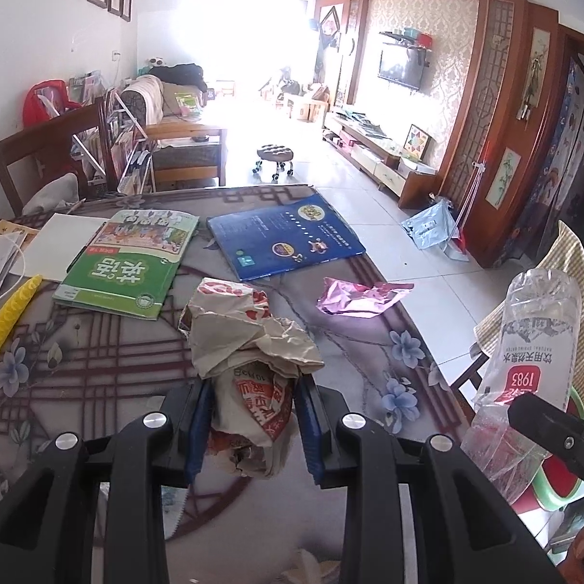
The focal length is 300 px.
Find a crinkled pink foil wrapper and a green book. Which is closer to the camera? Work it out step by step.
Crinkled pink foil wrapper: at (361, 296), depth: about 39.9 cm
Green book: at (129, 267), depth: about 44.1 cm
Depths: 39.9 < 44.1
Closer: crinkled pink foil wrapper
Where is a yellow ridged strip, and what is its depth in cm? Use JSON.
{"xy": [4, 330], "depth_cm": 32.3}
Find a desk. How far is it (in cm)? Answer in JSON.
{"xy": [100, 364], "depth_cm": 33.4}
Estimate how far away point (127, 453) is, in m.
0.060
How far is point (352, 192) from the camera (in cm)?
244.4
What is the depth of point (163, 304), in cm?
41.1
